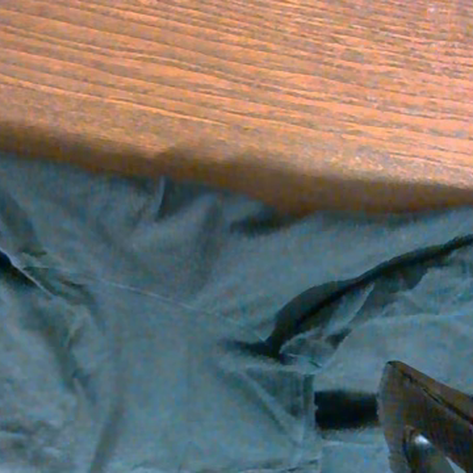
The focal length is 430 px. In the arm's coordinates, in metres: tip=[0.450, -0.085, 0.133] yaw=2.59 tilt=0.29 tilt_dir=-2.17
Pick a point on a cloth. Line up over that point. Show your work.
Cloth: pixel (149, 302)
Spot straight below the gripper: (170, 264)
Error right in the picture ≈ -0.011 m
Error up in the picture ≈ -0.022 m
Picture right, in the arm's axes = (cos(yaw), sin(yaw)) = (cos(2.59), sin(2.59)) = (-0.852, 0.524)
Picture up, in the arm's axes = (-sin(yaw), cos(yaw)) = (-0.524, -0.852)
Move = error right × picture right + error up × picture up = -0.011 × (-0.852, 0.524) + (-0.022) × (-0.524, -0.852) = (0.021, 0.013) m
Goal = tip + move = (0.450, -0.085) + (0.021, 0.013) = (0.471, -0.072) m
Length of the move = √(0.021² + 0.013²) = 0.025 m
Already lined up (within 0.02 m)? 0.025 ≥ 0.02, so no
